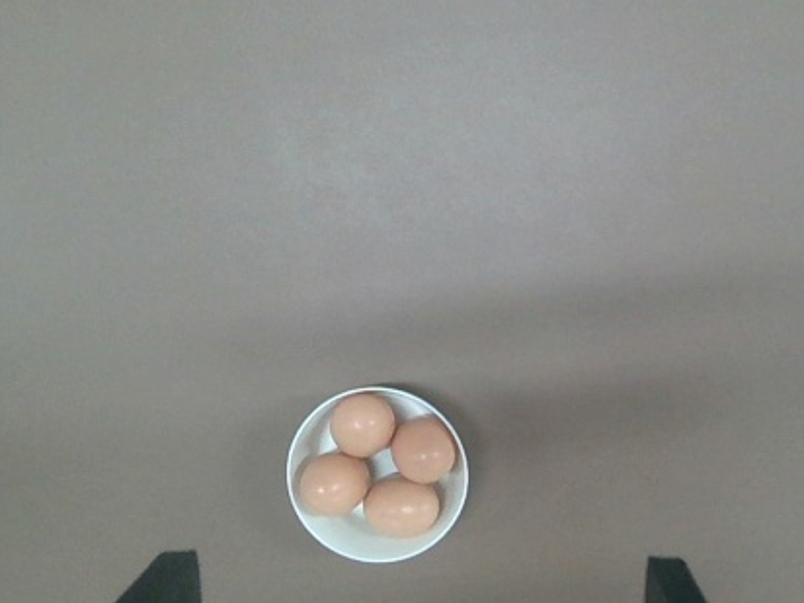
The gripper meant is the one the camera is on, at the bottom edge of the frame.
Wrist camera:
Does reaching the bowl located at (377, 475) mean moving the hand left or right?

left

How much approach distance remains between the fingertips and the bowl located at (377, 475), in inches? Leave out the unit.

13.6

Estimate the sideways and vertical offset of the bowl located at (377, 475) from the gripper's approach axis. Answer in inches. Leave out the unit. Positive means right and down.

-2.2, 4.0

